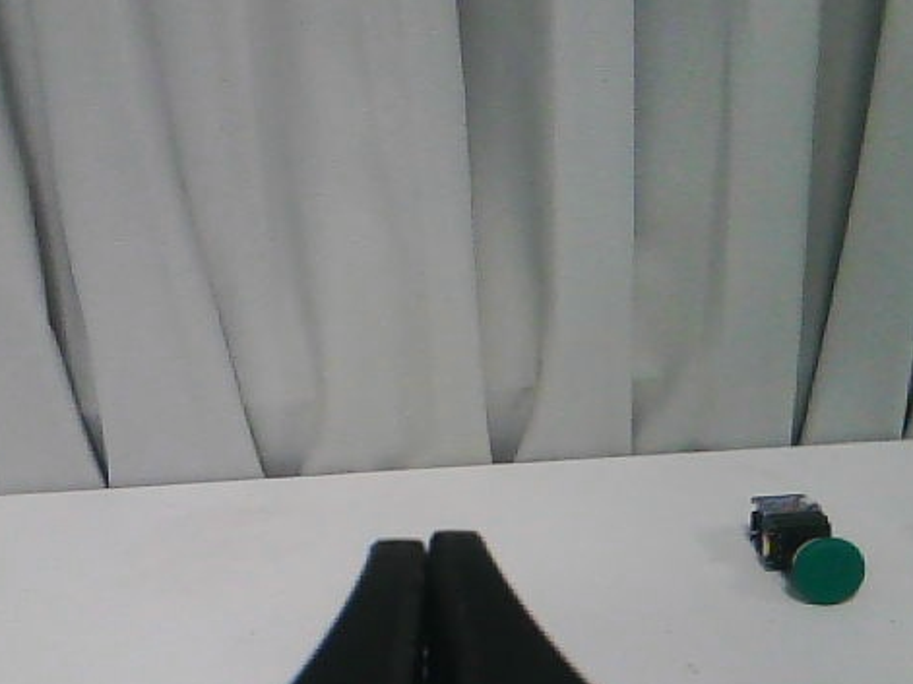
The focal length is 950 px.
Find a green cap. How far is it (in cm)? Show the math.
Position in the image: (824, 574)
Endpoints: (791, 570), (863, 570)
Size in pixels = 863 - 791 = 72 px
Physical size ≈ 3.7 cm
Depth = focal length × physical size / size in pixels = 950 × 3.7 / 72 = 48.8 cm
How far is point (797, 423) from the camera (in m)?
0.71
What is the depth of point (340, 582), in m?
0.56
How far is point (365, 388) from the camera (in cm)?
66.5
